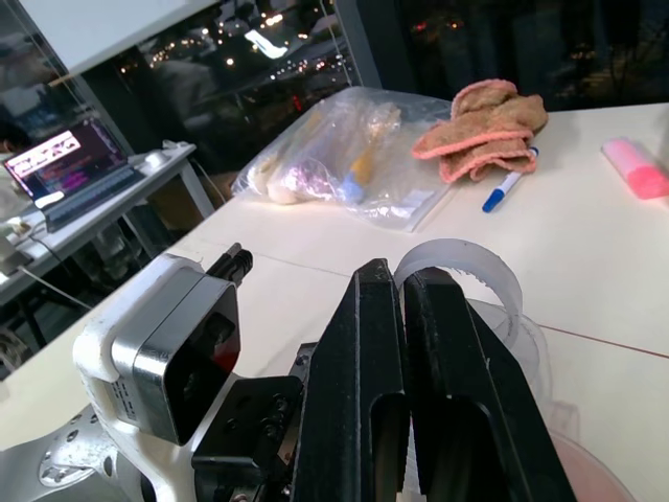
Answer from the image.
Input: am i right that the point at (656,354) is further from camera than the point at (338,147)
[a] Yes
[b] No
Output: [b] No
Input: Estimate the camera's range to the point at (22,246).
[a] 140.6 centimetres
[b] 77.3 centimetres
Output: [a] 140.6 centimetres
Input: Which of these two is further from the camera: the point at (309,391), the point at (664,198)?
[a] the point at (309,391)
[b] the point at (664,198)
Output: [b] the point at (664,198)
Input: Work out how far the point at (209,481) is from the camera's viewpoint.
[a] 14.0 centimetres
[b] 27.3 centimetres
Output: [a] 14.0 centimetres
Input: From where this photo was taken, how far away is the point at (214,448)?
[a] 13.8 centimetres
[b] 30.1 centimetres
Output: [a] 13.8 centimetres
